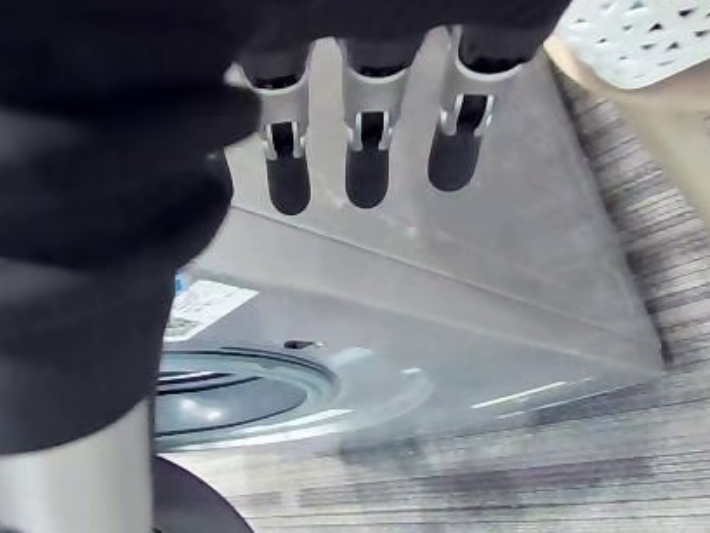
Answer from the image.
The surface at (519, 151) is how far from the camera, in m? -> 0.473 m
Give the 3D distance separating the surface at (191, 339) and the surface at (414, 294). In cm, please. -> 12.3 cm
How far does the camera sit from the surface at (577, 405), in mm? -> 591 mm
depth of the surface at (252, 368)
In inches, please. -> 13.6 in
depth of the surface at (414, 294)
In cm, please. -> 30.5 cm
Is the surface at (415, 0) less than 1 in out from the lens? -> no
